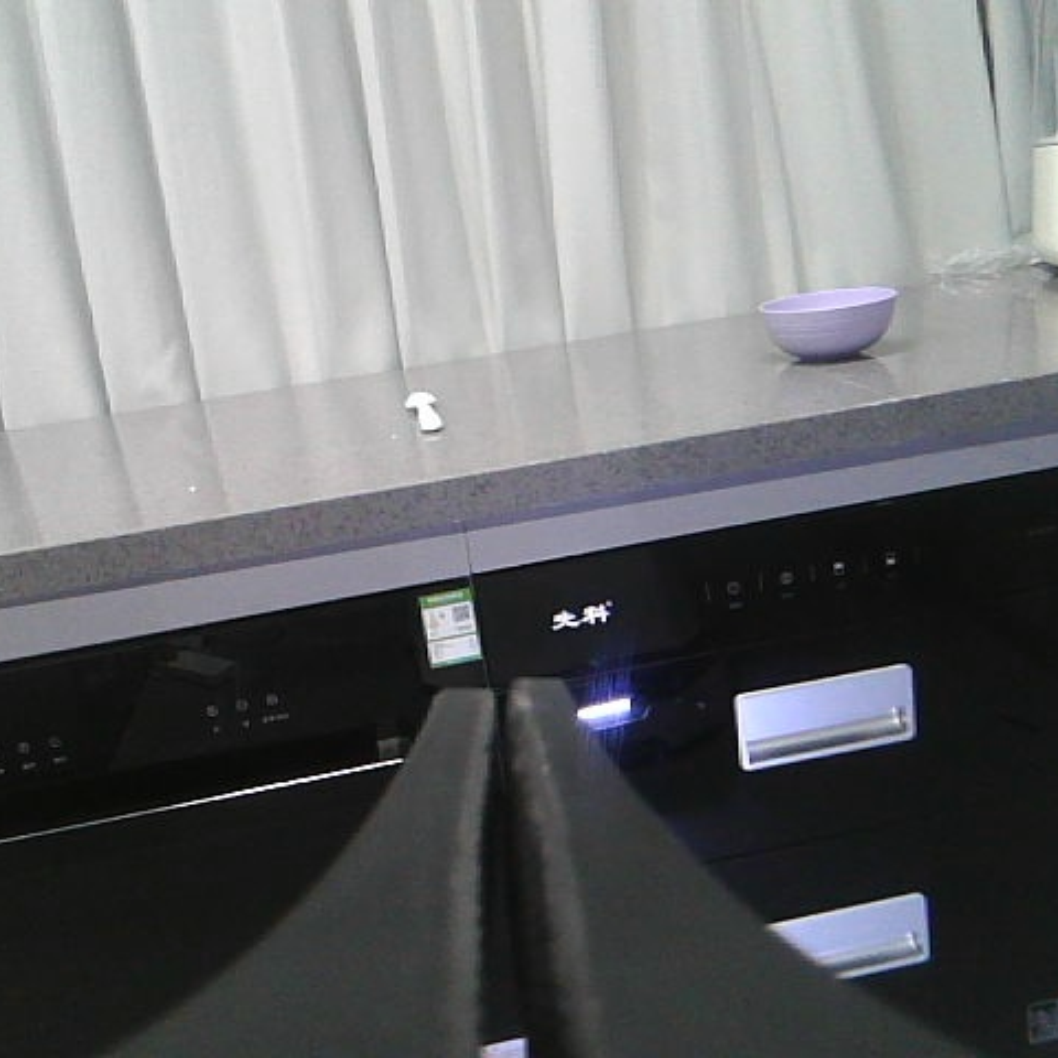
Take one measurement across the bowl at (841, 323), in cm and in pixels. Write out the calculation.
Physical size ≈ 11.2 cm
Edges: (770, 332), (890, 317)
Apparent size = sqrt((890 - 770)^2 + (332 - 317)^2) = 121 px
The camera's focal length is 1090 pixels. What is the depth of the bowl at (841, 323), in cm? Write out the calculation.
Depth = focal length * physical size / apparent size = 1090 * 11.2 / 121 = 100.9 cm
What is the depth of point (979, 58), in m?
1.471
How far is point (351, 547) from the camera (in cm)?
87.5
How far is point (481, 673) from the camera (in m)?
0.923
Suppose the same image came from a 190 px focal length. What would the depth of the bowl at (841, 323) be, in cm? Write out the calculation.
Depth = focal length * physical size / apparent size = 190 * 11.2 / 121 = 17.6 cm
